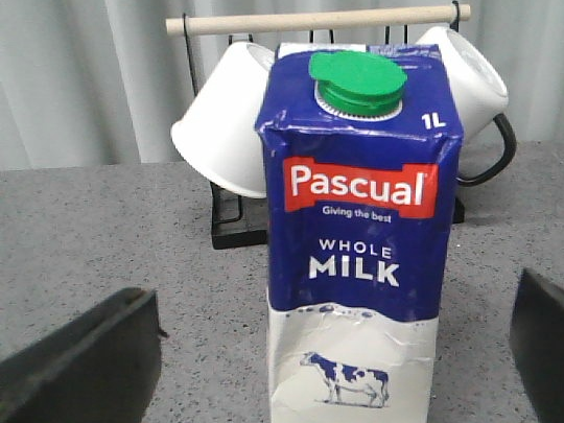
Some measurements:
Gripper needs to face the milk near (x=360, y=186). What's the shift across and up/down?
right 11 mm, then up 14 mm
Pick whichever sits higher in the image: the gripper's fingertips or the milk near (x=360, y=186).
the milk near (x=360, y=186)
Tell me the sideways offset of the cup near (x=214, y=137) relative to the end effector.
left 80 mm
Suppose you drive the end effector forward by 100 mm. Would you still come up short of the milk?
no
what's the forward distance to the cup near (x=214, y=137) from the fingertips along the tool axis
around 258 mm
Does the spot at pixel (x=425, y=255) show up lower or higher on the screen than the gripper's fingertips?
higher
